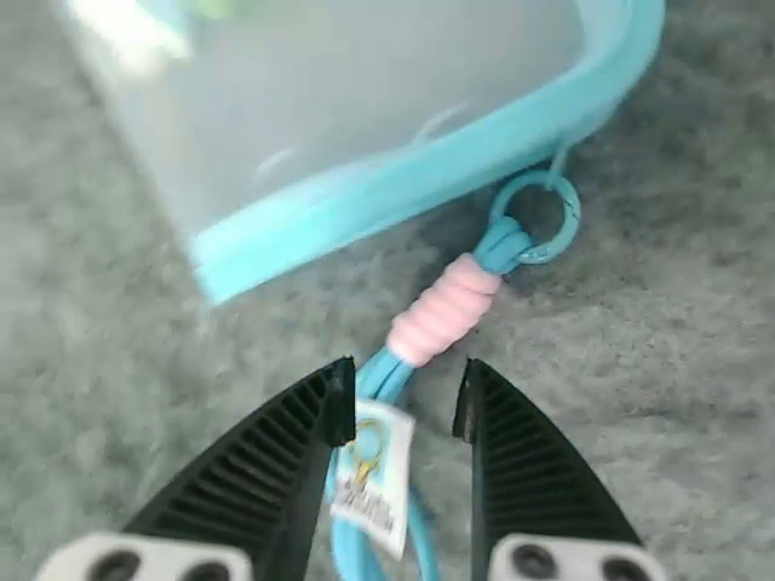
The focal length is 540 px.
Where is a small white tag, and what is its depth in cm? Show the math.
Pixel: (372, 466)
Edge pixels: (335, 474), (406, 482)
Size in the image = sqrt((406 - 335)^2 + (482 - 474)^2) = 71 px
True size: about 2.2 cm
Distance from the camera = focal length * true size / size in the image = 540 * 2.2 / 71 = 16.7 cm
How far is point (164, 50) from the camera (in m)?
0.159
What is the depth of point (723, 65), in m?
0.136
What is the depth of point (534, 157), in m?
0.144
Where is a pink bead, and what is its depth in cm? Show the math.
Pixel: (453, 305)
Edge pixels: (399, 356), (485, 273)
Size in the image = sqrt((485 - 399)^2 + (356 - 273)^2) = 120 px
True size: about 3.5 cm
Distance from the camera = focal length * true size / size in the image = 540 * 3.5 / 120 = 15.8 cm
